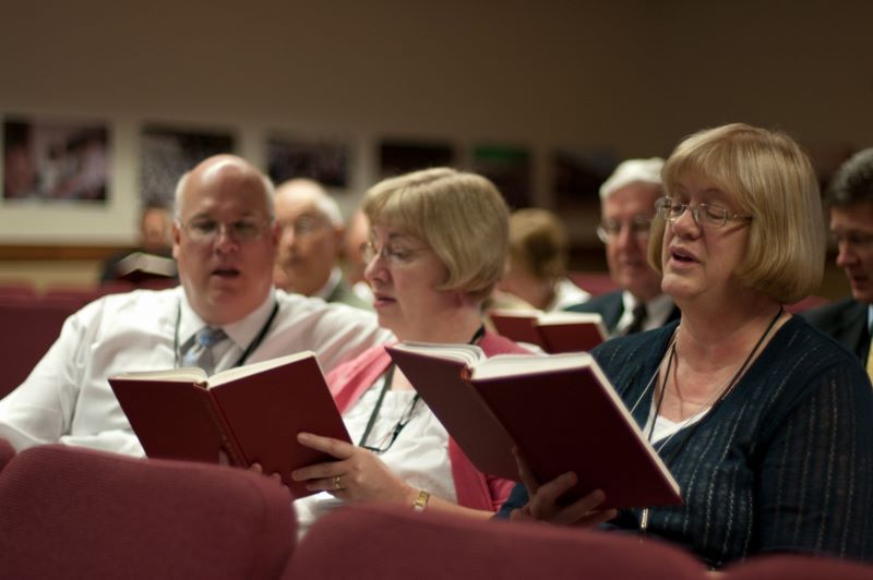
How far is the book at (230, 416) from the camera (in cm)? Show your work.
Edges: (139, 441), (342, 417)
Real size ≈ 29.1 cm
Size in pixels = √((342 − 139)² + (441 − 417)²) = 204 px
Focal length ≈ 1820 px
Depth = focal length × real size / size in pixels = 1820 × 29.1 / 204 = 259.6 cm
